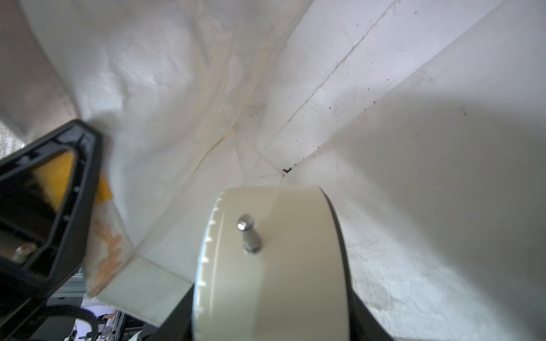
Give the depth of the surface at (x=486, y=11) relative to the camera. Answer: Roughly 13.7 centimetres
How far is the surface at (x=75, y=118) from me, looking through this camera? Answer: Roughly 9.5 centimetres
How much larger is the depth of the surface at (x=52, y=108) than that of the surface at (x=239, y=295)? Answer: Roughly 2.8 centimetres
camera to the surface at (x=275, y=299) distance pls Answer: Roughly 6.3 centimetres
